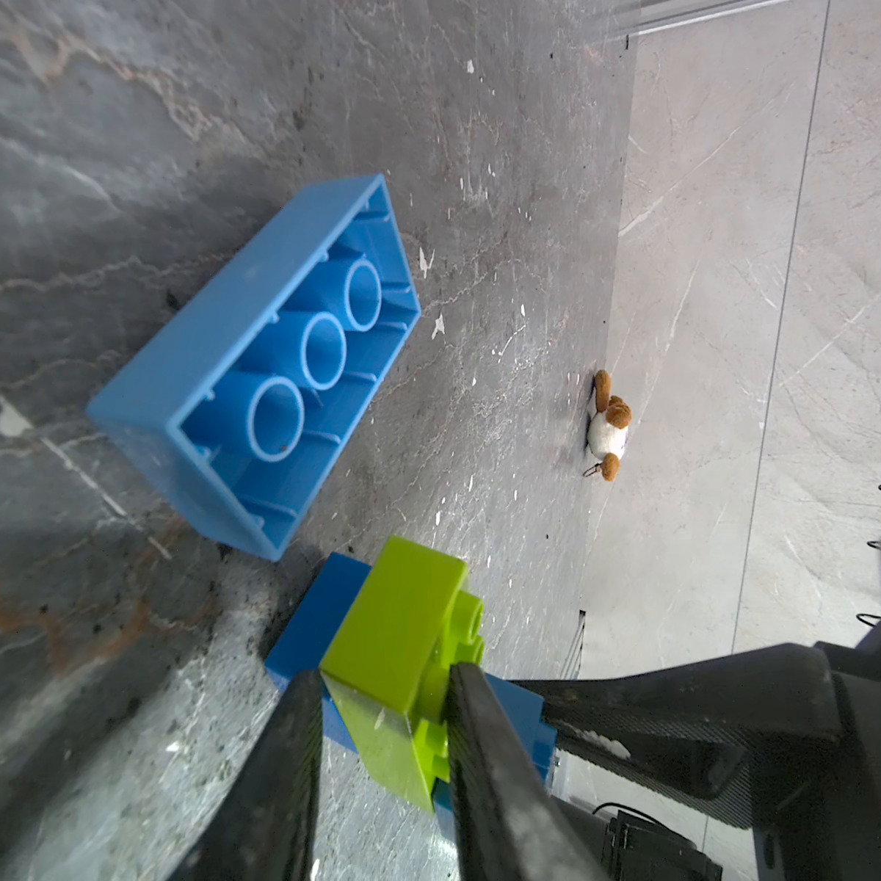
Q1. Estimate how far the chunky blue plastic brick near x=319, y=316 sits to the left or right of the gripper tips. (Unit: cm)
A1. Maybe 1.1 centimetres left.

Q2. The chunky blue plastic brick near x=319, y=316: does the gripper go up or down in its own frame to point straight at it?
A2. Go up.

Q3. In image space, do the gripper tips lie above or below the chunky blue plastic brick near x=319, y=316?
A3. The gripper tips appear below the chunky blue plastic brick near x=319, y=316 in the picture.

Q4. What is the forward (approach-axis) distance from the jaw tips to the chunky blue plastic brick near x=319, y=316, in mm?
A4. Something like 18 millimetres.

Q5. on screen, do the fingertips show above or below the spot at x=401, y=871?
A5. The fingertips appear above the spot at x=401, y=871 in the picture.

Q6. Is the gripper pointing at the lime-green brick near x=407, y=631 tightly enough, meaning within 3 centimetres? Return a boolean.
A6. true

